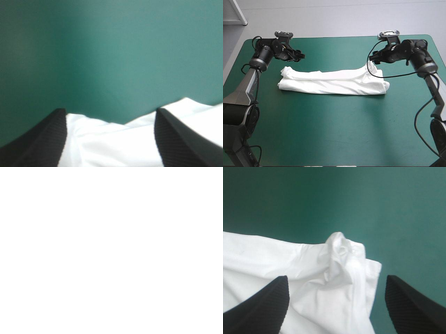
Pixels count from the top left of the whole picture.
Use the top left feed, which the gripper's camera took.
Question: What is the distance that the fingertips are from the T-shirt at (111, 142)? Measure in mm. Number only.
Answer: 138

